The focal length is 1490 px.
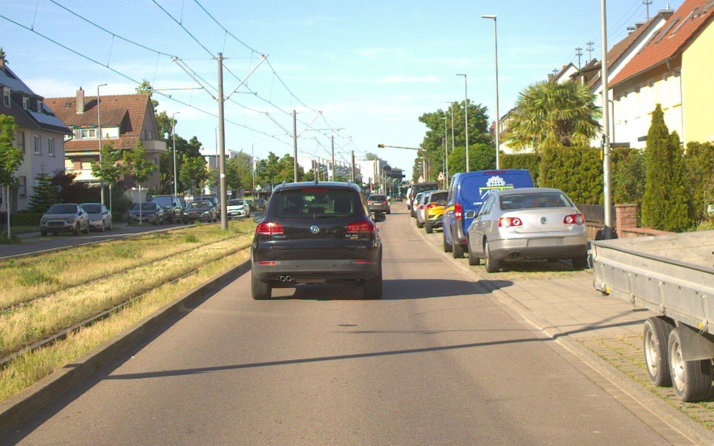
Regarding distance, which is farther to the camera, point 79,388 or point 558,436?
point 79,388

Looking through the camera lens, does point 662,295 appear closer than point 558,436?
No

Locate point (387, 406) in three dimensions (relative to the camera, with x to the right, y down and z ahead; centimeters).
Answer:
(22, 131, 1075)

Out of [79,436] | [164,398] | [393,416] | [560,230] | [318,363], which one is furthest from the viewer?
[560,230]

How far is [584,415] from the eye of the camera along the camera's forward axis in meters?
10.3

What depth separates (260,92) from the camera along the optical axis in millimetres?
59487

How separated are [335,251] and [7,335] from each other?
215 inches

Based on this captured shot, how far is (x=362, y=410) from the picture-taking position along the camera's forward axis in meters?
10.4

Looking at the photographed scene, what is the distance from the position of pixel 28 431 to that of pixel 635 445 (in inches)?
151

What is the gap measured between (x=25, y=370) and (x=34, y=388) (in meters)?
0.73

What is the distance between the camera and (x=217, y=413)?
10276mm

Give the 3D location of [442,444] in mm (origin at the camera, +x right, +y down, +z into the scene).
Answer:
(517, 1337, 9067)

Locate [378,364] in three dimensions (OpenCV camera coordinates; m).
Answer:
(0.19, 1.25, 13.25)

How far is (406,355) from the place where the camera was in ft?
45.3

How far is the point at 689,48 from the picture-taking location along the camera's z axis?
176 feet

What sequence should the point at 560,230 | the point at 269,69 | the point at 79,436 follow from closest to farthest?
1. the point at 79,436
2. the point at 560,230
3. the point at 269,69

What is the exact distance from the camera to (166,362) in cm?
1349

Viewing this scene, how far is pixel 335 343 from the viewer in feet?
49.3

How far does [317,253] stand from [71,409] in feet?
30.9

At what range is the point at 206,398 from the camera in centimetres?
1113

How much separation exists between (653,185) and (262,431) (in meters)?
25.7

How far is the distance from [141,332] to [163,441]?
19.2ft

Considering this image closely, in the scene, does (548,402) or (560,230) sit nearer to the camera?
(548,402)
